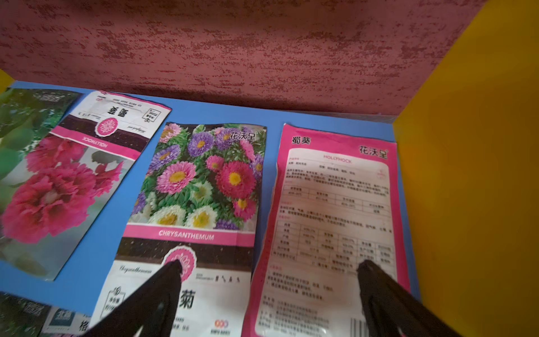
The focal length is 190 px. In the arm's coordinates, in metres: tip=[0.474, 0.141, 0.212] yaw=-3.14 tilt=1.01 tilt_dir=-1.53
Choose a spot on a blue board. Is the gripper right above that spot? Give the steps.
Blue board: pixel (73, 290)
Where the gripper would land: (270, 277)
Offset right in the image ≈ -0.148 m
Offset up in the image ≈ -0.009 m
Image right, in the arm's axes = (cos(yaw), sin(yaw)) = (cos(-3.14), sin(-3.14)) = (-1.000, -0.002)
Image up, in the arm's axes = (-sin(yaw), cos(yaw)) = (0.002, -1.000)
Move = offset right × image right + offset up × image up = -0.148 × (-1.000, -0.002) + (-0.009) × (0.002, -1.000) = (0.148, 0.009) m
Goal = tip + move = (0.474, 0.141) + (0.148, 0.009) = (0.622, 0.150) m
Length of the move = √(0.148² + 0.009²) = 0.148 m
Lined up (within 0.02 m)? 0.148 ≥ 0.02, so no
